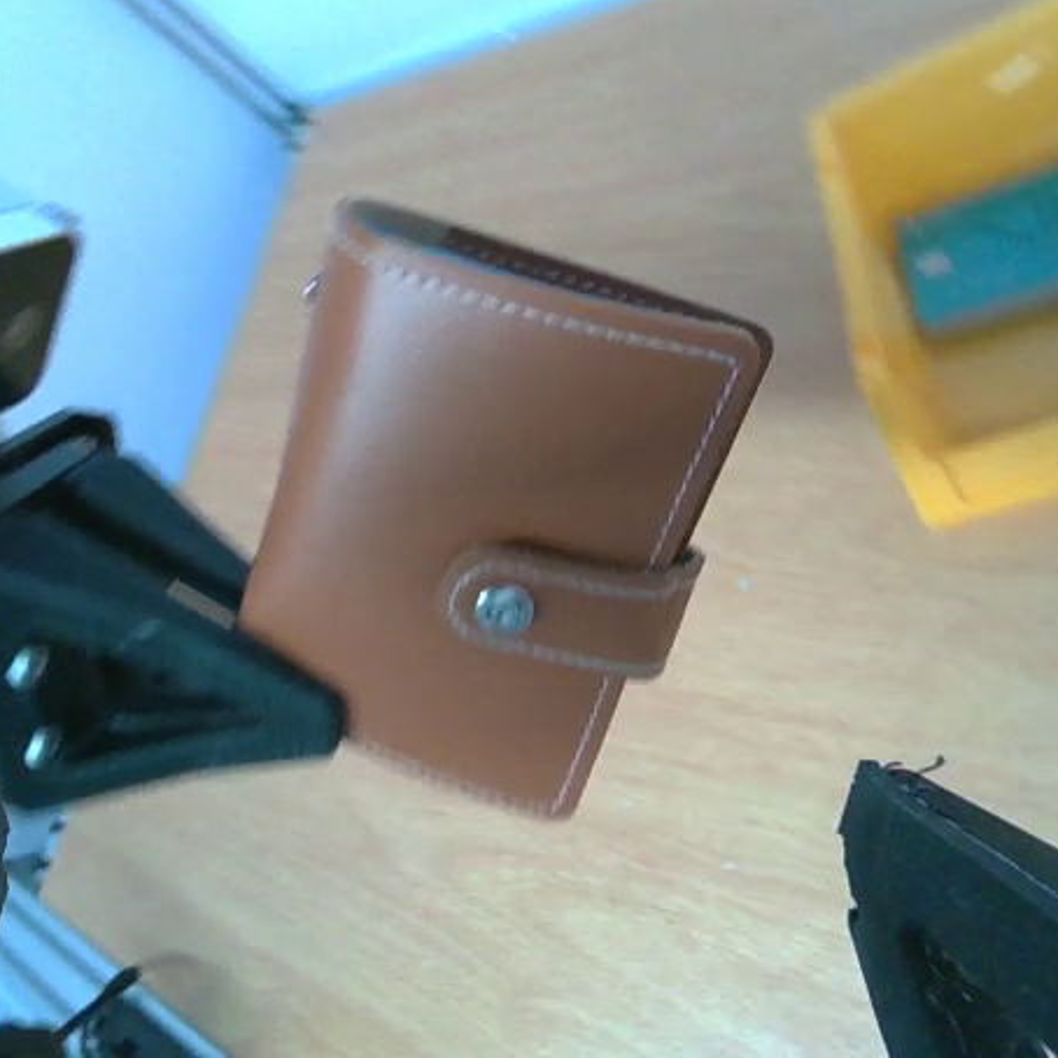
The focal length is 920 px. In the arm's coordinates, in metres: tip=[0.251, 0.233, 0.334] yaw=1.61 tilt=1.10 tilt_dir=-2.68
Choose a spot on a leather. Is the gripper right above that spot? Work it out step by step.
Leather: at (518, 415)
Going straight down, the gripper lands at: (1010, 939)
Error right in the picture ≈ -0.001 m
Error up in the picture ≈ 0.062 m
Picture right, in the arm's axes = (cos(yaw), sin(yaw)) = (cos(1.61), sin(1.61)) = (-0.039, 0.999)
Picture up, in the arm's axes = (-sin(yaw), cos(yaw)) = (-0.999, -0.039)
Move = error right × picture right + error up × picture up = -0.001 × (-0.039, 0.999) + 0.062 × (-0.999, -0.039) = (-0.062, -0.003) m
New position = tip + move = (0.251, 0.233) + (-0.062, -0.003) = (0.189, 0.230) m
Length of the move = √((-0.062)² + (-0.003)²) = 0.062 m
Lined up (within 0.02 m)? 0.062 ≥ 0.02, so no
